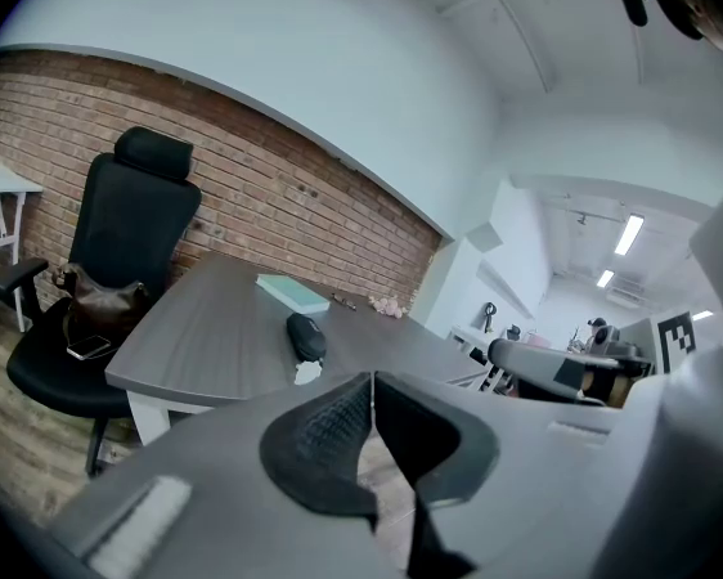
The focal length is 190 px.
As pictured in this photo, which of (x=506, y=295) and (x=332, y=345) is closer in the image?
(x=332, y=345)

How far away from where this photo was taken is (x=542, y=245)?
2.959 m

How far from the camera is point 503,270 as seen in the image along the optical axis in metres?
2.136

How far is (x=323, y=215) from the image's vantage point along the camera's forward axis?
98.3 centimetres

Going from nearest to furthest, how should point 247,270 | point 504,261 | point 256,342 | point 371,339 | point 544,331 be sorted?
point 256,342 < point 371,339 < point 247,270 < point 504,261 < point 544,331

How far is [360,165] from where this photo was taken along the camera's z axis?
863 mm

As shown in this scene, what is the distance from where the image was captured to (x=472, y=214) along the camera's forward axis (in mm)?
1291

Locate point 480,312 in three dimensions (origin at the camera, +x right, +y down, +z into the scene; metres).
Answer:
(1.644, 0.330, 2.418)

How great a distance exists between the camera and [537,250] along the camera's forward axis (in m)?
2.830

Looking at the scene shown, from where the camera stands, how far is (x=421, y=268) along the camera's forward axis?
150.2 centimetres

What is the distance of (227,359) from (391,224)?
3.794ft

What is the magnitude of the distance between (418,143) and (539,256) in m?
3.879

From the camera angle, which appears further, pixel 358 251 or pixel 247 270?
pixel 358 251

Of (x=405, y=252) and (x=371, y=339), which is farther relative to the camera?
(x=405, y=252)

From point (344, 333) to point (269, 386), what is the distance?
0.334m

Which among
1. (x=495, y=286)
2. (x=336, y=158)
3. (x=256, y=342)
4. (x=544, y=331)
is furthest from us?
(x=544, y=331)

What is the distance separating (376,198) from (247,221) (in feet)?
2.377

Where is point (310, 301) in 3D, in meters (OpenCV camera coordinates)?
(-0.176, 0.043, 0.664)

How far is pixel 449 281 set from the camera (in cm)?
142.9

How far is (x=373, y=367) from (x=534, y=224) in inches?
143.68

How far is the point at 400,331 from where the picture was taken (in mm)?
891

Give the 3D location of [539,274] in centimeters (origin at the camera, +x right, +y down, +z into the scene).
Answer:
(403.1, -28.5, 341.0)

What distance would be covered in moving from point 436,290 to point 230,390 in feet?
4.693
